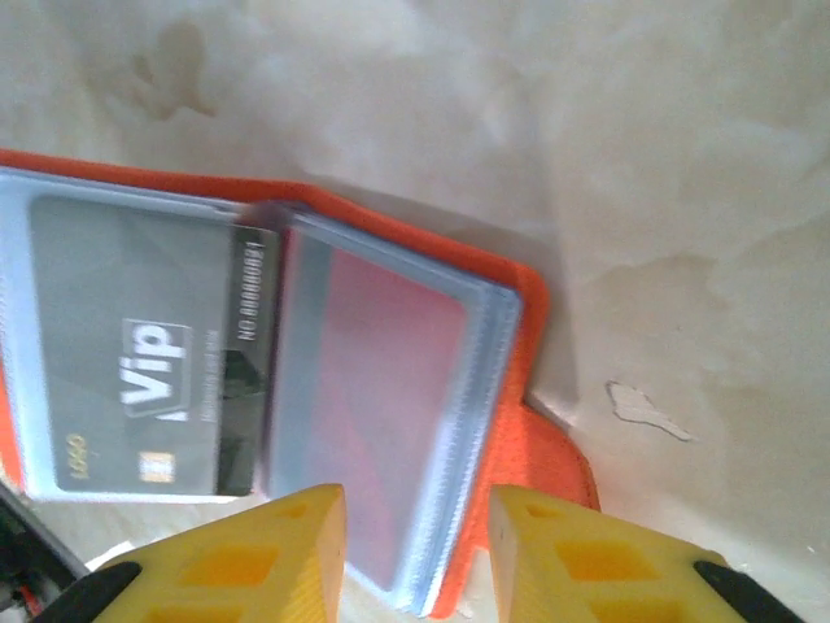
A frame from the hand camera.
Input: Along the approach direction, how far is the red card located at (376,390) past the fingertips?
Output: 1.2 inches
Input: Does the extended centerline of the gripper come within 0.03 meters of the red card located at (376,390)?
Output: yes
